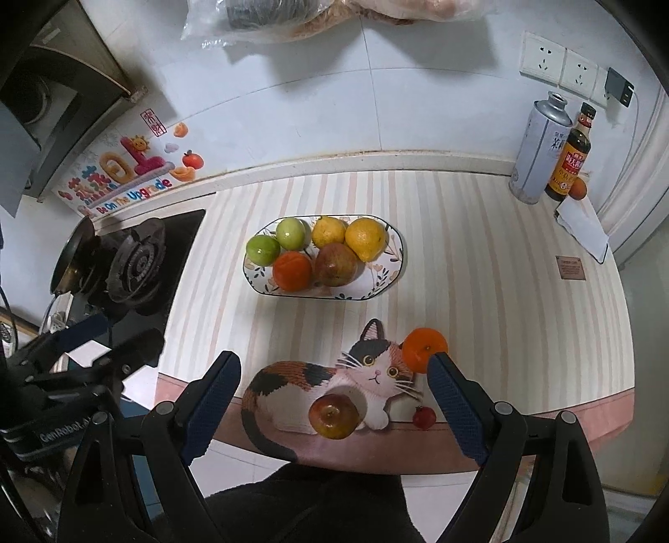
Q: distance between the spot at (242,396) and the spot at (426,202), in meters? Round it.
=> About 0.48 meters
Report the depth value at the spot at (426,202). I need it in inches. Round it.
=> About 18 inches
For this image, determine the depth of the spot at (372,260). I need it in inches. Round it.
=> About 17 inches
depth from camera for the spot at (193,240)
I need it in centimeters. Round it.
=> About 55 centimeters
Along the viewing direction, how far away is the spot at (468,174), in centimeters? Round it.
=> About 47 centimeters
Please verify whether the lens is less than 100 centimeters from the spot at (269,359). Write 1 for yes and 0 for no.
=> 1
